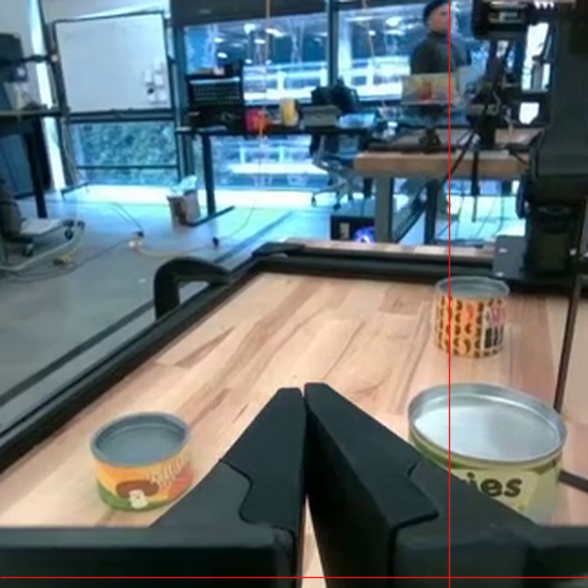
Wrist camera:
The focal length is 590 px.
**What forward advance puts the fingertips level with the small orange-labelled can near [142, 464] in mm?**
205 mm

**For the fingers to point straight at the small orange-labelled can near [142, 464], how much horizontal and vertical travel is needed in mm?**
73 mm left; 155 mm down

